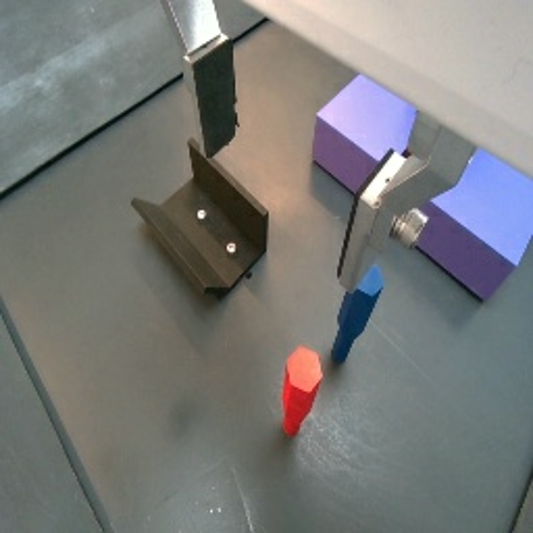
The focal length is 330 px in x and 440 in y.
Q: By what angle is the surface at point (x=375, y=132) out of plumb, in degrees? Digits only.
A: 90
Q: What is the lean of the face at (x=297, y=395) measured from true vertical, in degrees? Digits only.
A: 1
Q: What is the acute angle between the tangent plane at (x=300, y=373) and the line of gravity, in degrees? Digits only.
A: 89
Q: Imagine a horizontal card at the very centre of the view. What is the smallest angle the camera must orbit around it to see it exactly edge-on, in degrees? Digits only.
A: 56
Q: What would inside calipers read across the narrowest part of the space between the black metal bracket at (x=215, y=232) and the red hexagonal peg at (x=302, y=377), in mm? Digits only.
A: 103
